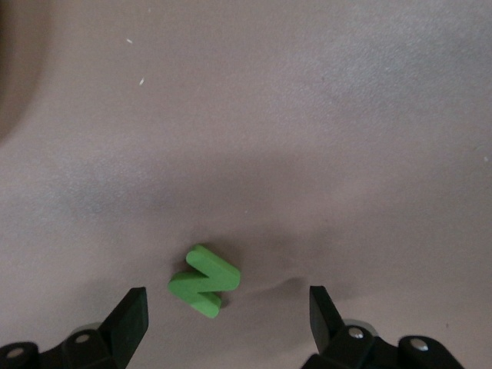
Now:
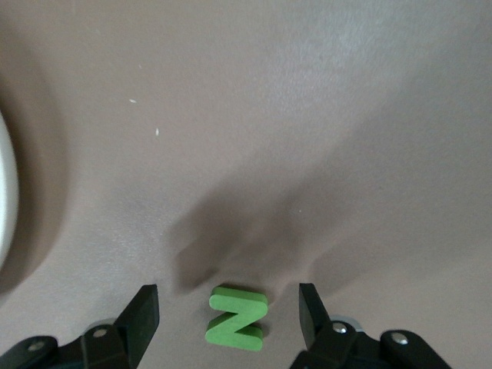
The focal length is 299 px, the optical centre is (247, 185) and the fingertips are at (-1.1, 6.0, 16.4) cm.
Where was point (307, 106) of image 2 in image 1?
[292, 118]
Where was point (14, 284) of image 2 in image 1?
out of view
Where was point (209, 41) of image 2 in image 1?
[226, 16]
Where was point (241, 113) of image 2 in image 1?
[229, 98]
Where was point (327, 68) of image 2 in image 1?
[325, 91]
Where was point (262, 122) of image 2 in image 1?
[244, 115]
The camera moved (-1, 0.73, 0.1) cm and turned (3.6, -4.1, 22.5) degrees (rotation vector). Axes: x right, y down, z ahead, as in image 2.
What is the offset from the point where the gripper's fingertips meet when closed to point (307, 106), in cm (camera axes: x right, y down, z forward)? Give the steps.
Match in image 1: (292, 118)
Lens distortion: small
With the camera's turn undone = (292, 118) rotated by (-3.6, 4.1, -22.5) degrees = (287, 120)
Disparity in x = 287 - 307 = -20 px
Pixels from centre = 287 - 247 = 40 px
Depth = (focal length · move right - pixels from centre · move ahead) / disparity = (299 · (-1) - 40 · 0.1) / (-20) = (-299 - 4) / (-20) = -303 / (-20) = 15.2 cm
Right of the camera = (x - centre x) · depth / focal length = (307 - 247) · 15.2 / 299 = 3.1 cm
Down from the camera = (y - centre y) · depth / focal length = (106 - 185) · 15.2 / 299 = -4.0 cm
From the fingertips = (right, down, depth) - fingertips = (3.1, -4.0, 15.2) - (-1.1, 6.0, 16.4) = (4.2, -10.0, -1.2) cm
Between the fingers? no
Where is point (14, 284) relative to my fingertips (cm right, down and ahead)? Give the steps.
Match in image 1: out of view, so can't triangulate
Depth ≈ 17.5 cm
Right of the camera ≈ -13.8 cm
Down from the camera ≈ 5.8 cm
From the fingertips = (right, down, depth) - fingertips = (-13.8, 5.8, 17.5) - (-1.1, 6.0, 16.4) = (-12.7, -0.2, 1.1) cm
Between the fingers? no
